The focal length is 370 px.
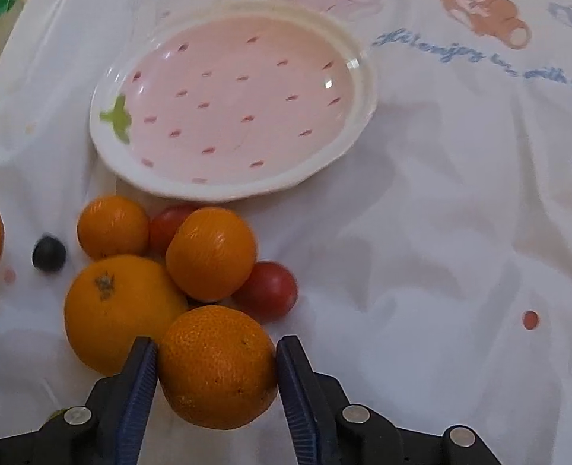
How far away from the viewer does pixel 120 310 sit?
0.474 ft

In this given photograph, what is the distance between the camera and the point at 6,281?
0.614 ft

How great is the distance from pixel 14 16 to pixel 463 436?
98.52 inches

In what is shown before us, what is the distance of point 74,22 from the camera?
0.29 metres

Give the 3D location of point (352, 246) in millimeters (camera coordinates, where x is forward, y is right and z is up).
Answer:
(192, 36, -7)

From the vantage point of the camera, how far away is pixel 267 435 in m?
0.14

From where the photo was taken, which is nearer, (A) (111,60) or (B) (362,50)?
(B) (362,50)

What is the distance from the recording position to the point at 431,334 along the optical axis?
167mm

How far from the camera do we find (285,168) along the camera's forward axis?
0.682 feet

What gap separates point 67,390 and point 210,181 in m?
0.15

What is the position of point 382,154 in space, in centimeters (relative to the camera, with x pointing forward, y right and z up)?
(21.6, 6.0, 4.7)

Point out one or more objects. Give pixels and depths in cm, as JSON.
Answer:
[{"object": "small tangerine", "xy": [217, 367], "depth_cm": 10.7}]

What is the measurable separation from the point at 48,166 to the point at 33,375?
14.8 centimetres

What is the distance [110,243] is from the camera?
182 mm

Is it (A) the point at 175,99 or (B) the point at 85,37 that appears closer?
(A) the point at 175,99

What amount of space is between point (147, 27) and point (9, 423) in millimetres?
342

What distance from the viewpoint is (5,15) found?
1498 mm

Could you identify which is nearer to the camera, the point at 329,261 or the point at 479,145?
the point at 329,261
